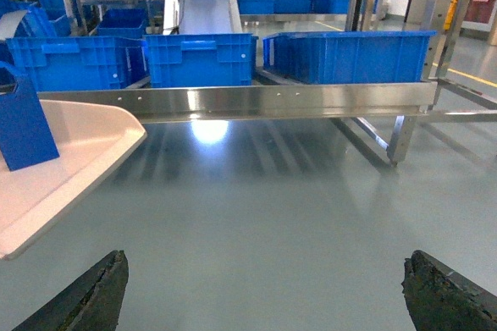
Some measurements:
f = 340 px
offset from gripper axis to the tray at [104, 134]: left: 15cm, then down: 6cm
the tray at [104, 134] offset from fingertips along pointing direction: 26cm
